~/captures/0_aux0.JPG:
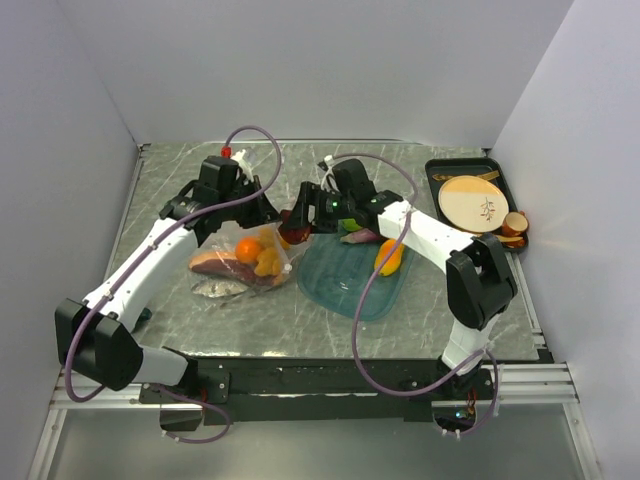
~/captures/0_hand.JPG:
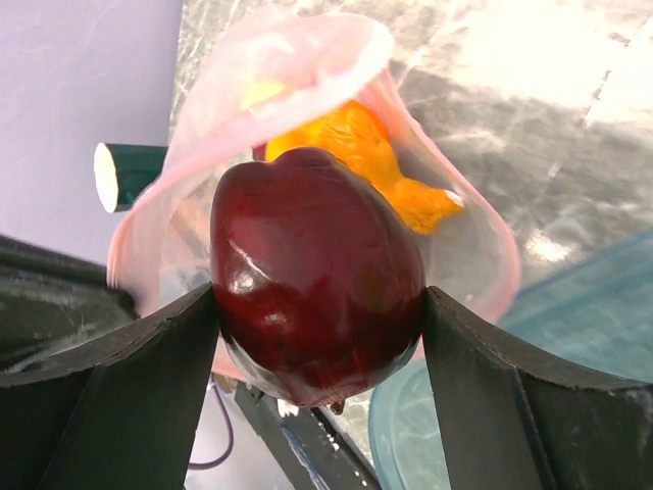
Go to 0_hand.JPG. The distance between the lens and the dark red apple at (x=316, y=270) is 10.9 centimeters.
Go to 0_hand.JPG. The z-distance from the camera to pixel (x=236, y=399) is 55.8 centimeters.
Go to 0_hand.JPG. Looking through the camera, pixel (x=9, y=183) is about 54.2 centimeters away.
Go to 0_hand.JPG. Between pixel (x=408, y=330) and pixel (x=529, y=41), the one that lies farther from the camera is pixel (x=529, y=41).
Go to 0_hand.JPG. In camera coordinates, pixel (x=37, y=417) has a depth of 5.7 centimeters.
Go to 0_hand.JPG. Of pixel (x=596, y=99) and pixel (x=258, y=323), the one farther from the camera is pixel (x=596, y=99).
